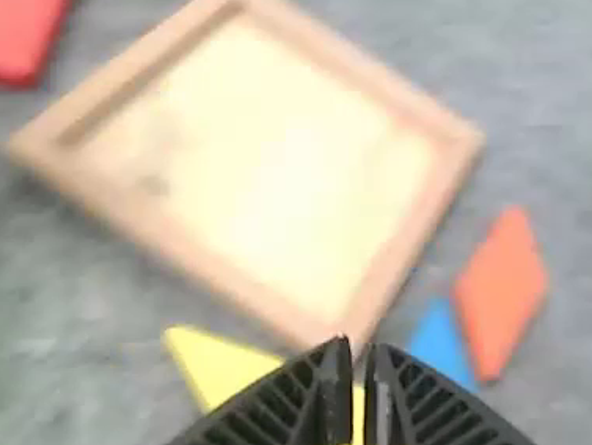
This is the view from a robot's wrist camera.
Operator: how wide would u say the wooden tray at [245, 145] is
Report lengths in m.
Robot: I'd estimate 0.120 meters.
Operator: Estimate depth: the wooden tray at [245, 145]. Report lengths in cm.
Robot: It's roughly 24.5 centimeters from the lens.
